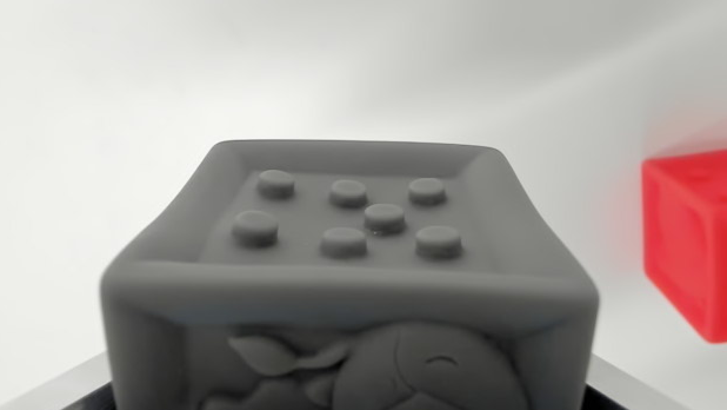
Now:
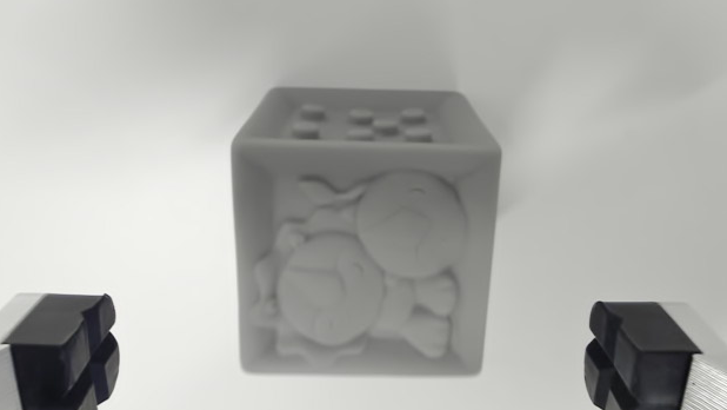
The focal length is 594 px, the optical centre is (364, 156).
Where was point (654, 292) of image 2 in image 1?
hidden
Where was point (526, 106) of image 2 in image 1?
[249, 17]
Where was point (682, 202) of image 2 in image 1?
[362, 102]
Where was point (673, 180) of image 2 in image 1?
[355, 85]
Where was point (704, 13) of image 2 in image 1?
out of view
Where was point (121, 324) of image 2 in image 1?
out of view
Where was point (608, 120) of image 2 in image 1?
[307, 34]
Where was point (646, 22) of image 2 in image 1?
out of view
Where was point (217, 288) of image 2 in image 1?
[21, 133]
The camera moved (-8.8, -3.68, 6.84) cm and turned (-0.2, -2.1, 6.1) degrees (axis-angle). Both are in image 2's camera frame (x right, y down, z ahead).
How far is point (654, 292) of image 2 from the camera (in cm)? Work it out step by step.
Match in image 1: hidden, so can't triangulate
Estimated depth ≈ 18.6 cm
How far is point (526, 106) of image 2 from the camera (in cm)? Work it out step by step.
Match in image 1: (249, 17)
Lens distortion: small
With the camera's turn undone = (249, 17) rotated by (0.2, 2.1, -6.1) degrees = (257, 28)
Parallax in x = 257 − 526 = -269 px
Pixels from centre = 257 − 364 = -107 px
Depth = (focal length × move right − pixels from centre × move ahead) ÷ parallax = (594 × (-8.8) − (-107) × 6.84) ÷ (-269) = (-5227.2 − (-731.88)) ÷ (-269) = -4495.32 ÷ (-269) = 16.7 cm
